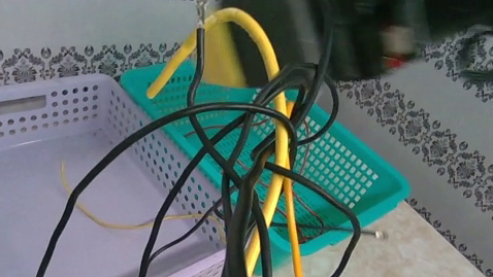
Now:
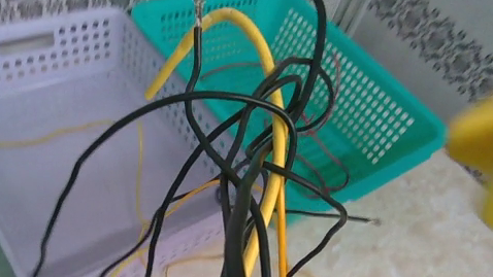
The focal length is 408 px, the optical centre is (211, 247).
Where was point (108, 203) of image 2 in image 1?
[97, 252]
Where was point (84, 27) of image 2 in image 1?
[74, 91]
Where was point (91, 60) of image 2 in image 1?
[79, 120]
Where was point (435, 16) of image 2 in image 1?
[387, 89]
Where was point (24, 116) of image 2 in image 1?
[13, 171]
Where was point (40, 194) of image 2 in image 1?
[29, 243]
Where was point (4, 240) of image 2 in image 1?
out of view
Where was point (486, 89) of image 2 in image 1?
[437, 149]
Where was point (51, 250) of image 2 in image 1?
out of view
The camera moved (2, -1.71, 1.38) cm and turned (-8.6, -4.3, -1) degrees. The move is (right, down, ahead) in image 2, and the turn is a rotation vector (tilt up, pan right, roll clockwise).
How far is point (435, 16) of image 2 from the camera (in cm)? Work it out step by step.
Match in image 1: (387, 89)
Lens distortion: small
Without the rotation = (387, 89) rotated by (8.6, 4.3, 1) degrees = (443, 10)
Shift in x = 443 − 435 = 8 px, too small to triangulate
Estimated depth ≈ 65.8 cm
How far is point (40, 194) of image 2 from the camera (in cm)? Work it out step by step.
Match in image 1: (29, 243)
Lens distortion: small
Without the rotation = (29, 243) rotated by (8.6, 4.3, 1) degrees = (63, 179)
Shift in x = 63 − 40 = 23 px
Pixels from centre = 63 − 211 = -148 px
Depth = (focal length × move right − pixels from centre × move ahead) ÷ shift = (408 × 2 − (-148) × 1.38) ÷ 23 = (816 − (-204.24)) ÷ 23 = 1020.24 ÷ 23 = 44.4 cm
